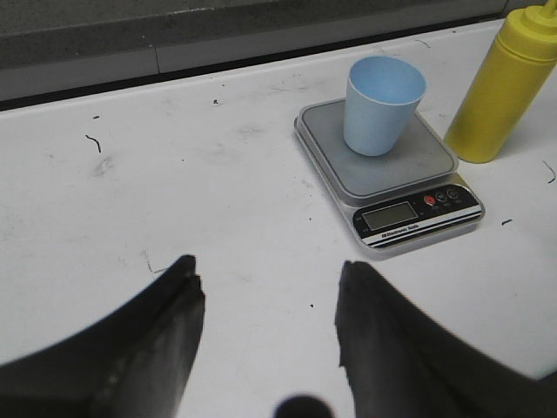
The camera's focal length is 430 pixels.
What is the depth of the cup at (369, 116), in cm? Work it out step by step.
Real size ≈ 10.1 cm
Edge pixels: (353, 149), (398, 59)
Size in the image = √((398 - 353)² + (149 - 59)²) = 101 px
Depth = focal length × real size / size in the image = 430 × 10.1 / 101 = 43.0 cm
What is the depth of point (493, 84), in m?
0.446
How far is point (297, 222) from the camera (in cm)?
44.8
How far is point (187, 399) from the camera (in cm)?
33.5
